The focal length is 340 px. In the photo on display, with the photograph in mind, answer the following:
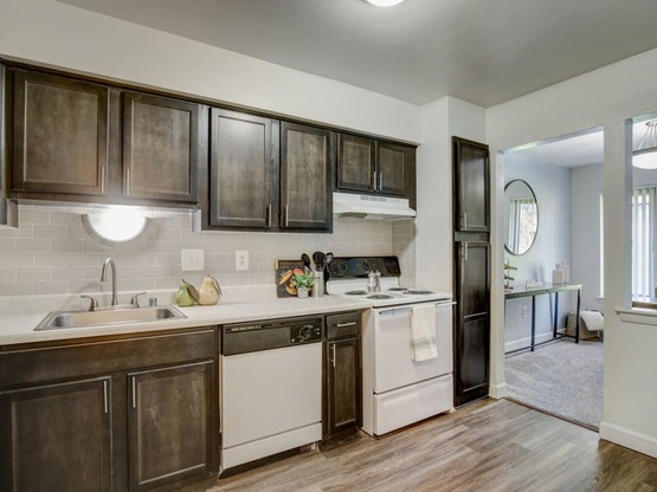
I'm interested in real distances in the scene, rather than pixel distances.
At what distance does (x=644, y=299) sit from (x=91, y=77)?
6394 mm

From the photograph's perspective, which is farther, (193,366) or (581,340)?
(581,340)

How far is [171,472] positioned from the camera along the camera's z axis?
1.73m

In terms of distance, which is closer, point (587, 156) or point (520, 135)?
point (520, 135)

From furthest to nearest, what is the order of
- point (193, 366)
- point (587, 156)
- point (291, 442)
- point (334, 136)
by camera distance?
1. point (587, 156)
2. point (334, 136)
3. point (291, 442)
4. point (193, 366)

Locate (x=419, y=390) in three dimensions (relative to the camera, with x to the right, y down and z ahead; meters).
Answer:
(0.67, 1.08, 2.62)

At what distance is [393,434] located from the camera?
2489mm

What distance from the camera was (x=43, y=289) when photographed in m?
1.91

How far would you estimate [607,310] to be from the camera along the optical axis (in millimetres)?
2538

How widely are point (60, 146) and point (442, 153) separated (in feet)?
8.83

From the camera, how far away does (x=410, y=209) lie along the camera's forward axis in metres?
3.06

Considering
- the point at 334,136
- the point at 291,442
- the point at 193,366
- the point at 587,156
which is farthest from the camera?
the point at 587,156

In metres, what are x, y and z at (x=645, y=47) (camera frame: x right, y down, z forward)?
(1.99, -1.25, 2.30)

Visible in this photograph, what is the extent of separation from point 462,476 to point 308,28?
2.72 m

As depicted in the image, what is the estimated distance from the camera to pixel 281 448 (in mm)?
2080

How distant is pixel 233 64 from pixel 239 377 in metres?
1.94

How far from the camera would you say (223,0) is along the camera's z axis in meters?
1.71

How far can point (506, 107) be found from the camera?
313cm

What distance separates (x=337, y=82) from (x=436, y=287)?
1870 millimetres

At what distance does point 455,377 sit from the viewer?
291 centimetres

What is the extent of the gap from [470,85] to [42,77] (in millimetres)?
2833

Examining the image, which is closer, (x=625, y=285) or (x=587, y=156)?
(x=625, y=285)

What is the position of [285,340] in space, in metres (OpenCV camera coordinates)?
(-0.27, 0.58, 2.10)
